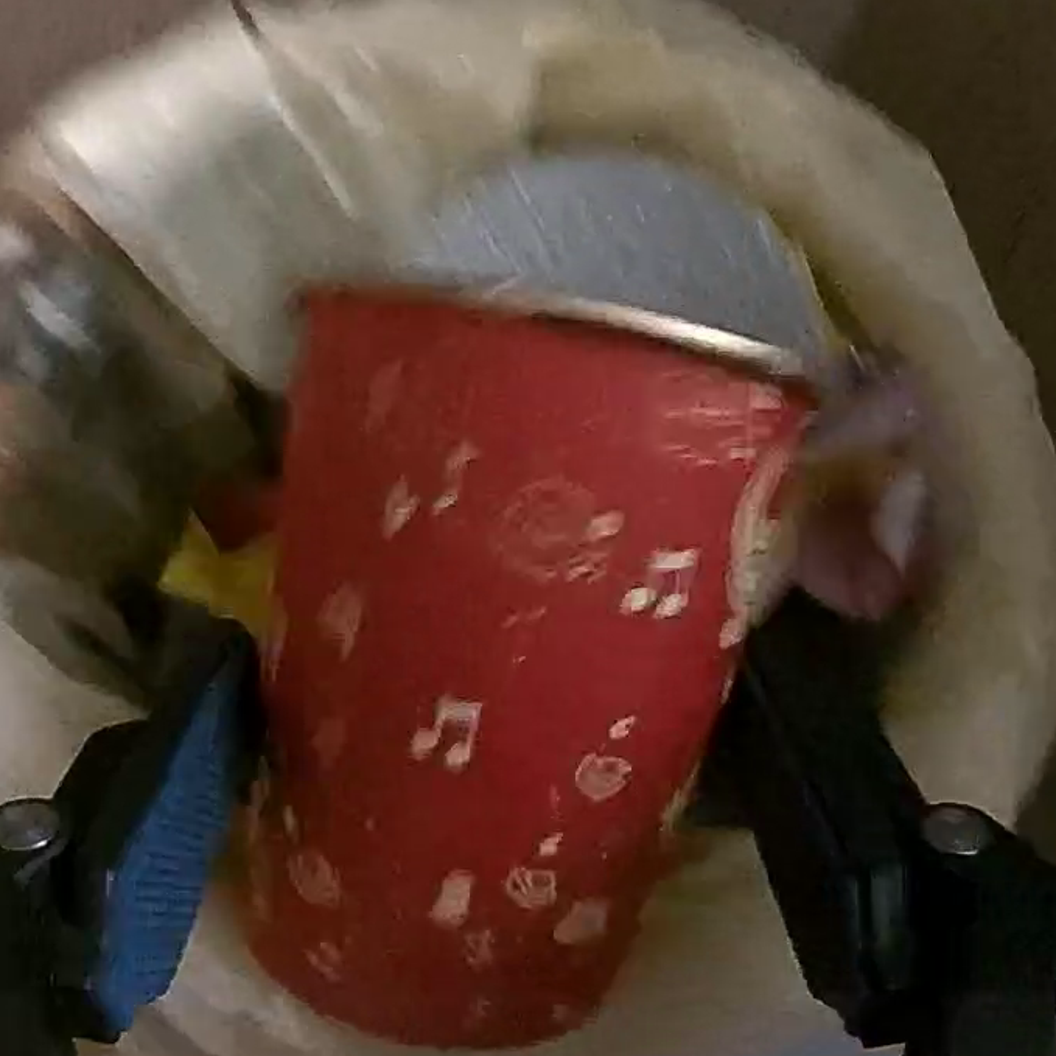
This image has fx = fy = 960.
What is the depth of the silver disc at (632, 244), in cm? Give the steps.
True size ≈ 8.6 cm
Edges: (452, 201), (815, 288)
Size in the image = √((815 − 452)² + (288 − 201)²) = 373 px
Depth = focal length × true size ÷ size in the image = 960 × 8.6 ÷ 373 = 22.1 cm
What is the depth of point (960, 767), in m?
0.140
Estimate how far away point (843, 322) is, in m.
0.217
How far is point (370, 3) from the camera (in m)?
0.211
